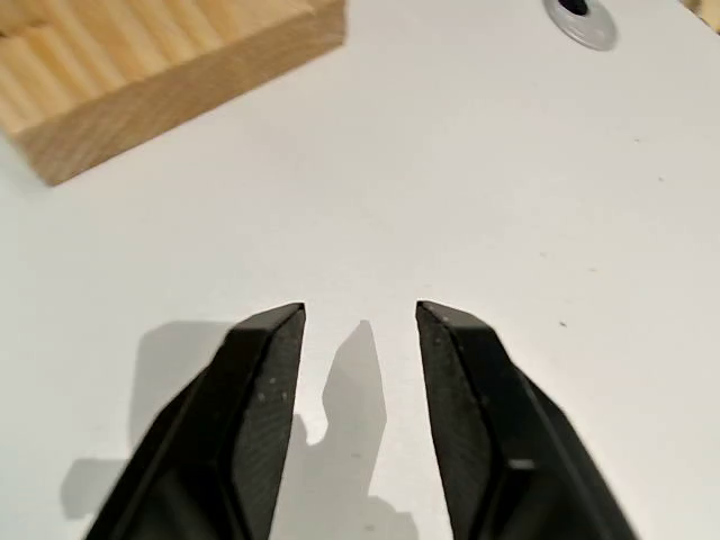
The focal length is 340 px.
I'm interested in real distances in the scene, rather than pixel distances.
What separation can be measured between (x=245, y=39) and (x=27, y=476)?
0.557 feet

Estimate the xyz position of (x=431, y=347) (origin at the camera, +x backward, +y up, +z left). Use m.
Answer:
(-0.085, -0.014, -0.018)

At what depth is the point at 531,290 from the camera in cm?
15.5

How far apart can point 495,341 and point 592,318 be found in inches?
4.72

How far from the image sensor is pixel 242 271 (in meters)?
0.130

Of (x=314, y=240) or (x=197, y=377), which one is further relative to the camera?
(x=314, y=240)

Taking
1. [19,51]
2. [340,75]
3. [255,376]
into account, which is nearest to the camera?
[255,376]

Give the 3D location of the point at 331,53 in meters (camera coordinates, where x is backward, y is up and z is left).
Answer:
(-0.168, 0.117, 0.014)

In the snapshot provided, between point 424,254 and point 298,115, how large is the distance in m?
0.085

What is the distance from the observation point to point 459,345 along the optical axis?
0.225 feet

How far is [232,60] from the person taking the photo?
141 mm

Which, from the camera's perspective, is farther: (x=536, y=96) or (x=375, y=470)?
(x=536, y=96)

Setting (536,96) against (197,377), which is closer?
(197,377)

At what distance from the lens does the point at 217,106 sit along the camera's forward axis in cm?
14.8

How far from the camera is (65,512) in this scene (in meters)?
0.098

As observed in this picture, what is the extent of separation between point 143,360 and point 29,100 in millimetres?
96

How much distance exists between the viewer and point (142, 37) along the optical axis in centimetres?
12.9

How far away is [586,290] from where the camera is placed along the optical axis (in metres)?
0.162

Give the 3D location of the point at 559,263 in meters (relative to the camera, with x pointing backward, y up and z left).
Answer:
(-0.163, 0.013, -0.095)

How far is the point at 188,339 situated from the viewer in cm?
11.9

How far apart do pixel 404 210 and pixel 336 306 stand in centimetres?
5.4

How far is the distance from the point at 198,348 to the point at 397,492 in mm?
86

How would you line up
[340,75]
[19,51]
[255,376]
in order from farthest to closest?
[340,75], [19,51], [255,376]
